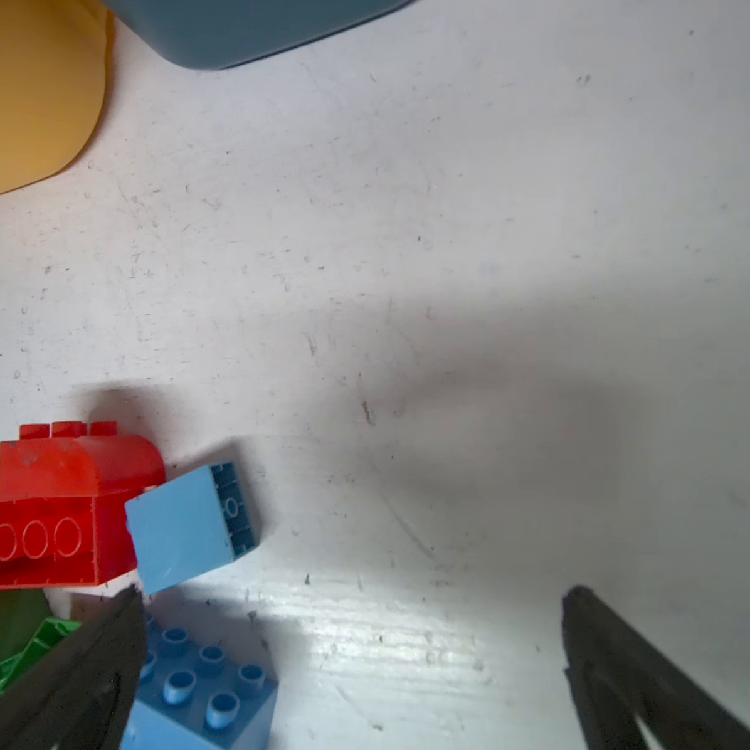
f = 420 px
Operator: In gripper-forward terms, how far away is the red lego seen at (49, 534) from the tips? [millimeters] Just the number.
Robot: 53
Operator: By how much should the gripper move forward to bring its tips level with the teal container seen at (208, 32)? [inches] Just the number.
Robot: 4.9
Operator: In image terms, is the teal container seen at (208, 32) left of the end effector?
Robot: Yes
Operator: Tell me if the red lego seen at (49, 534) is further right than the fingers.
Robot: No
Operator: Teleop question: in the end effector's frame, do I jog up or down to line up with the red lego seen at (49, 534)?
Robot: down
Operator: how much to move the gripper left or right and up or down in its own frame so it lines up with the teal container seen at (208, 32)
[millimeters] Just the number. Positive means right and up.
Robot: [-50, 120]
